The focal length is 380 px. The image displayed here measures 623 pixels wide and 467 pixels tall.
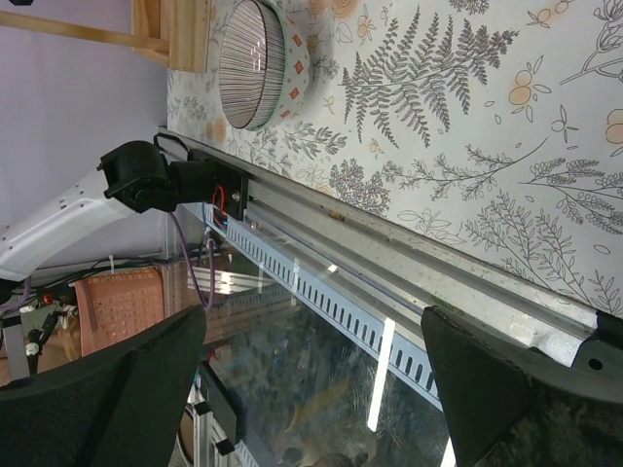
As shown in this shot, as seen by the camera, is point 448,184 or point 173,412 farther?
point 448,184

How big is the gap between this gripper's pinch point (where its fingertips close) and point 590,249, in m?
0.169

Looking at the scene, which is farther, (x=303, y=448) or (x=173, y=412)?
(x=303, y=448)

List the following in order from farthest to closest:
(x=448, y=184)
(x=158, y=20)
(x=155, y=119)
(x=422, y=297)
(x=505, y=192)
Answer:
(x=155, y=119) > (x=158, y=20) > (x=422, y=297) > (x=448, y=184) > (x=505, y=192)

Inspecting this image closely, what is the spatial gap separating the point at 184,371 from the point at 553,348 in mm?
104

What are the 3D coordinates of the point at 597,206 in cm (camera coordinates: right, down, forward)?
(15.5, -1.7, 20.7)

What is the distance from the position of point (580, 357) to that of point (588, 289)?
7.00 inches

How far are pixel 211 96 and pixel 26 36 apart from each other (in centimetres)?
34.4

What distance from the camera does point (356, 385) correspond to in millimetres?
388

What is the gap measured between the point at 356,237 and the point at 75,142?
2.114 ft

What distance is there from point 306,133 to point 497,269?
23.9 centimetres

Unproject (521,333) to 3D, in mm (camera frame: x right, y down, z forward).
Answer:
(49, 23, 89)

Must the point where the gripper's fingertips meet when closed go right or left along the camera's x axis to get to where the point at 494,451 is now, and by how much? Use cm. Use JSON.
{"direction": "right", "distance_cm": 4.3}

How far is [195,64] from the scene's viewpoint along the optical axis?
573 mm

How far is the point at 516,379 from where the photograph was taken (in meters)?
0.078

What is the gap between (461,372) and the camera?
10.7cm

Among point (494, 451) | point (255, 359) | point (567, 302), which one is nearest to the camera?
point (494, 451)

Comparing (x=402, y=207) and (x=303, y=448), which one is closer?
(x=402, y=207)

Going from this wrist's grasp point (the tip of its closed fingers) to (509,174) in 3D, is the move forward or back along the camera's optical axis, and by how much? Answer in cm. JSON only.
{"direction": "forward", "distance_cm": 9.3}

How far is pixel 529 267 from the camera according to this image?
0.788ft

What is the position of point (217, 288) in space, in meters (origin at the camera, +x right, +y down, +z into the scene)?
(-0.169, 0.087, 0.662)

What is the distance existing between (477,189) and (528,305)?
83 mm

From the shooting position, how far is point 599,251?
0.209m

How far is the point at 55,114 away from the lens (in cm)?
69.0

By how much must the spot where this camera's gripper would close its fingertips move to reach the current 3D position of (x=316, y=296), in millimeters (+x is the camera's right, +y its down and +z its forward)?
(3, 46, 277)

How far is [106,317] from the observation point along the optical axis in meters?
0.849

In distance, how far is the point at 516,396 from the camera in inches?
3.07
